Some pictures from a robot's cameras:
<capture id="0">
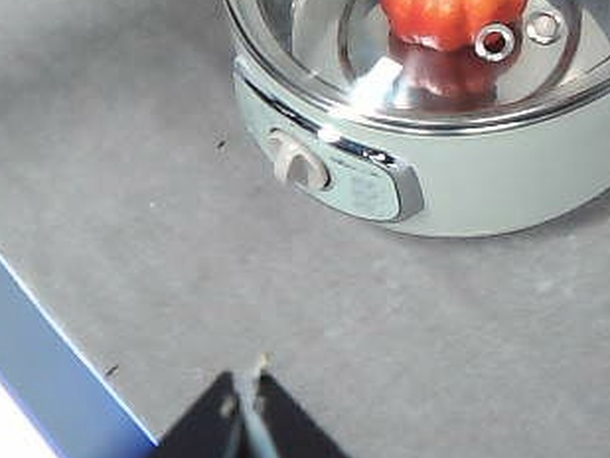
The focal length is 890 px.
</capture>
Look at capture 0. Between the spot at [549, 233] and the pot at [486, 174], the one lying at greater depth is the spot at [549, 233].
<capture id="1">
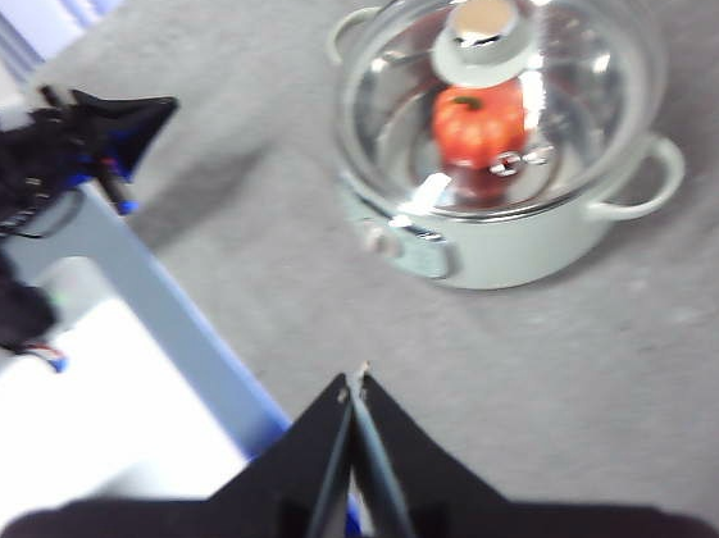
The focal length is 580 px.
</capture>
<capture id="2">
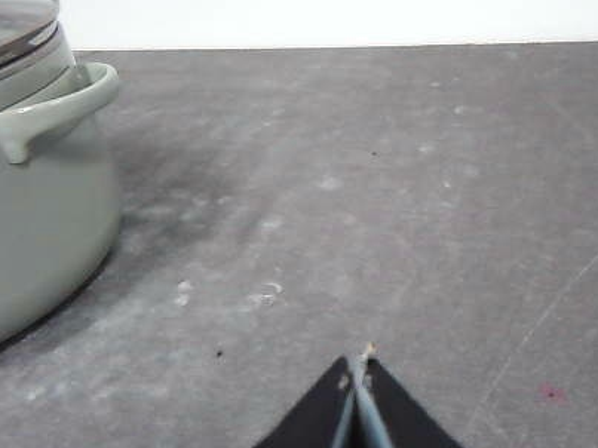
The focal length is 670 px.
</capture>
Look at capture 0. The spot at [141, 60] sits 23.7 inches from the camera.
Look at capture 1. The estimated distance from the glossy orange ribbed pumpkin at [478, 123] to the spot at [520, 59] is 2.8 inches.
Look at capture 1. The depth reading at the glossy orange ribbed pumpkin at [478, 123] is 18.4 inches.
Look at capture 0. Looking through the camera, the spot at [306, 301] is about 20.3 inches away.
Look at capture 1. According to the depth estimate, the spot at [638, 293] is 19.3 inches from the camera.
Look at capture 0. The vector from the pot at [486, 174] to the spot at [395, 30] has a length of 4.8 inches.
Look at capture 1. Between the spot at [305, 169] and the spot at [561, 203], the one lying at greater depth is the spot at [305, 169].
